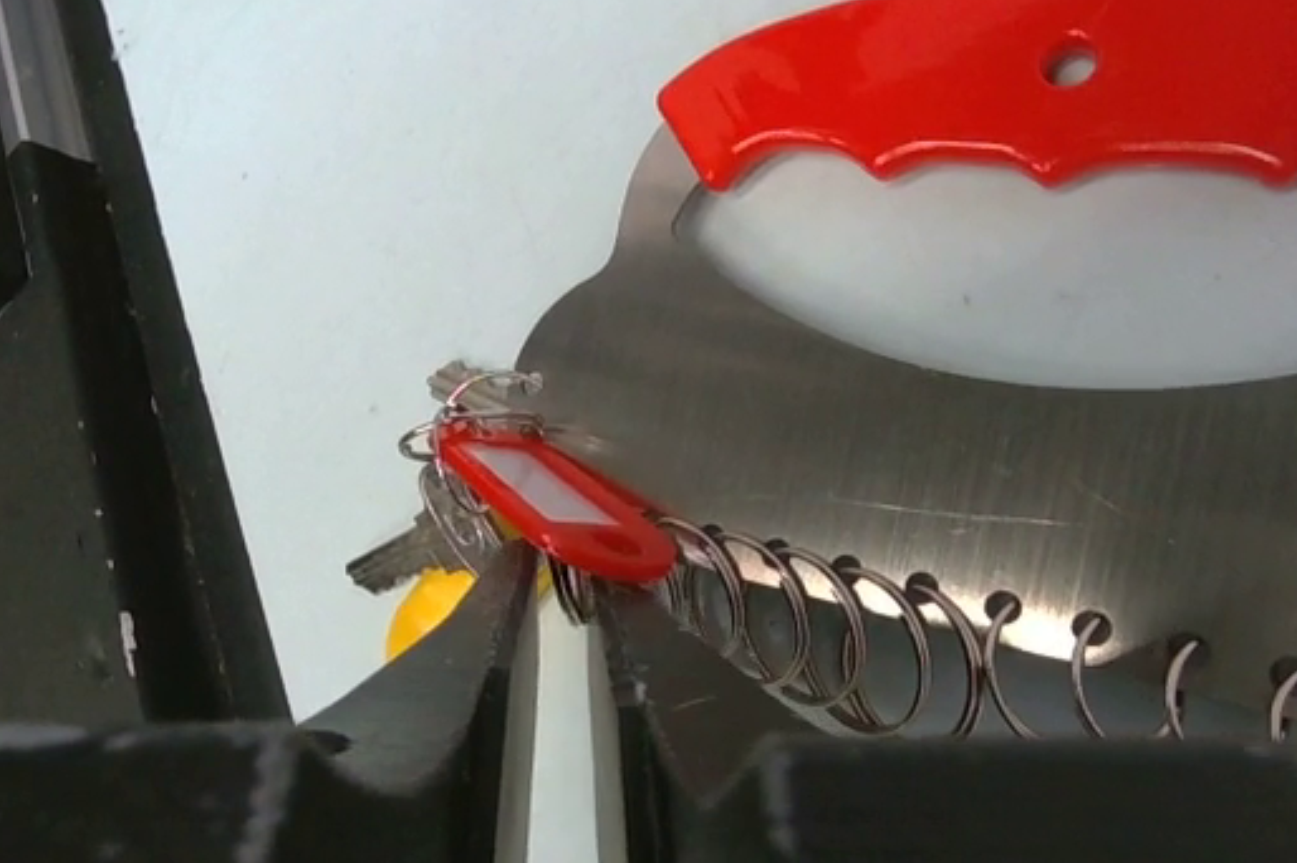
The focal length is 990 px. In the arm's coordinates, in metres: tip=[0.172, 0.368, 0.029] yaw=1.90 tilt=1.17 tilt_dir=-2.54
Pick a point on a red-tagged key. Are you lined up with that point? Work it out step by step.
Red-tagged key: at (576, 518)
Going straight down, the gripper lands at: (609, 568)
Gap right in the picture ≈ 0.012 m, ignoring height (the point only appears left of the landing spot because of the viewpoint)
Gap up in the picture ≈ 0.004 m
Picture right, in the arm's axes = (cos(yaw), sin(yaw)) = (cos(1.90), sin(1.90)) = (-0.323, 0.946)
Picture up, in the arm's axes = (-sin(yaw), cos(yaw)) = (-0.946, -0.323)
Move = gap right × picture right + gap up × picture up = 0.012 × (-0.323, 0.946) + 0.004 × (-0.946, -0.323) = (-0.008, 0.010) m
New position = tip + move = (0.172, 0.368) + (-0.008, 0.010) = (0.164, 0.378) m
Length of the move = √((-0.008)² + 0.010²) = 0.013 m
Lined up (within 0.02 m)? 0.013 < 0.02, so yes
